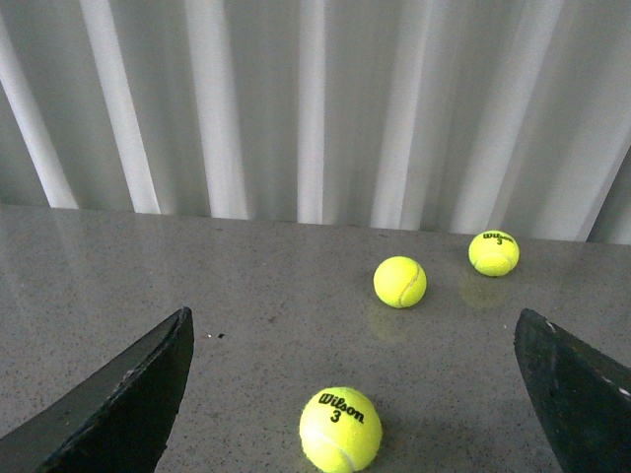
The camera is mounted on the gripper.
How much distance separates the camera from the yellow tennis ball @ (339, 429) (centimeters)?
The camera is 30.5 cm from the yellow tennis ball @ (339, 429).
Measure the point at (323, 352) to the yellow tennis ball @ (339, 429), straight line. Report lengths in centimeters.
I'd say 14.0 cm.
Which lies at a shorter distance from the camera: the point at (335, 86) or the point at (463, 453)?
The point at (463, 453) is the nearer one.
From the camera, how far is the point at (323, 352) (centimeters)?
The point at (323, 352) sits about 44.3 cm away.
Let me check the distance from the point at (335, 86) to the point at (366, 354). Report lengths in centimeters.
About 37.6 cm, straight-line.
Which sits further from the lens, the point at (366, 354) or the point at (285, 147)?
The point at (285, 147), I'd say.
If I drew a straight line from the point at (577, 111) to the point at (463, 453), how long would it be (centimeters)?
My estimate is 51.8 cm.
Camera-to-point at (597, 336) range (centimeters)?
Looks like 48.2 cm.
